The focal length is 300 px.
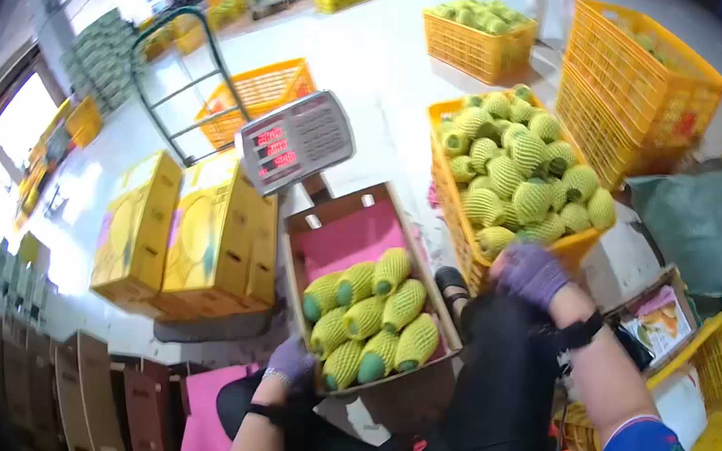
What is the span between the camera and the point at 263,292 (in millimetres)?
789

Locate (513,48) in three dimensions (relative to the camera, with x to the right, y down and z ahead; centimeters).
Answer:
(75.2, -92.5, 121.7)

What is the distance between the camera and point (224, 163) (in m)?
0.858

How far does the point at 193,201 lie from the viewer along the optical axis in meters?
0.794

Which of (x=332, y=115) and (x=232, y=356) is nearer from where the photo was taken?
(x=332, y=115)

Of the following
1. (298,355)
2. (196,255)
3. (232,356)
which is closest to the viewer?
(298,355)

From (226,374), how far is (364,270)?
1.675 feet

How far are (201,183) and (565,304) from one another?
923 mm

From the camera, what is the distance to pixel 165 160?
79.7 centimetres

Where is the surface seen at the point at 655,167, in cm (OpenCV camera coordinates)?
(106.2, -20.5, 69.1)

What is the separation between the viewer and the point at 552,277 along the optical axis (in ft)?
1.066

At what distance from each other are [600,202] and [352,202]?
1.987 ft

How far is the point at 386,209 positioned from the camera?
2.402 ft

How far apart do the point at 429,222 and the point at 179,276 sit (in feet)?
2.672

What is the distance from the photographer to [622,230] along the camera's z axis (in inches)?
31.00

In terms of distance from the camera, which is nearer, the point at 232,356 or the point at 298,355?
the point at 298,355

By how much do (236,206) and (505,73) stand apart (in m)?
1.412

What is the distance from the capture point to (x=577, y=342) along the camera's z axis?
0.287m

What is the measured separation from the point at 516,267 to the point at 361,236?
425 millimetres

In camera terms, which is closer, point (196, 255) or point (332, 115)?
point (332, 115)

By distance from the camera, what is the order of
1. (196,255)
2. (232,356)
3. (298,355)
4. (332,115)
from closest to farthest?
(298,355)
(332,115)
(196,255)
(232,356)

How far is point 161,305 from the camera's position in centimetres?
76.7

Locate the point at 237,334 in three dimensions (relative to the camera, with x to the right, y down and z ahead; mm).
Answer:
(-422, 358, 906)
